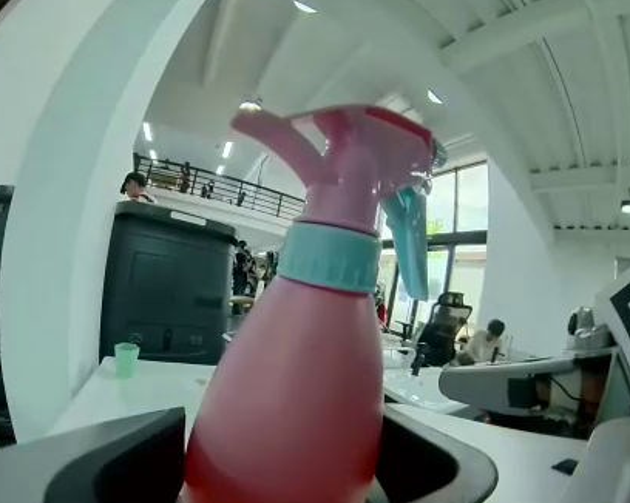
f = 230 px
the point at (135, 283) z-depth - 0.662 meters
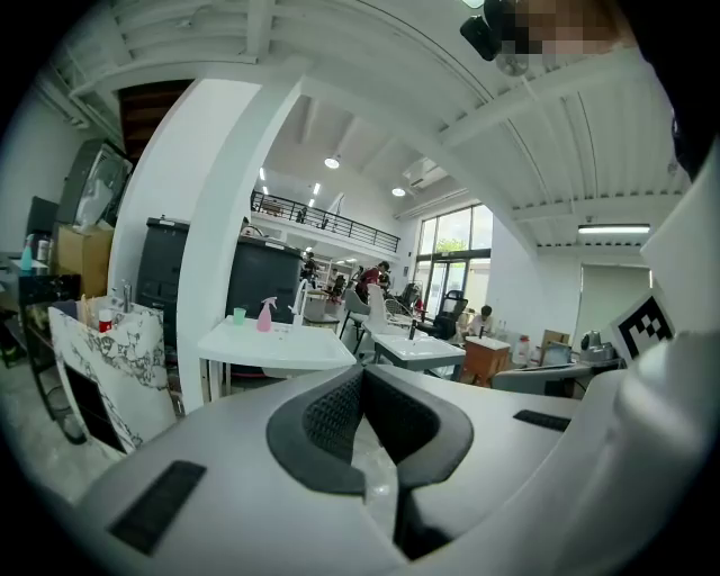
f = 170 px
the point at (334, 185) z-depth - 6.346 meters
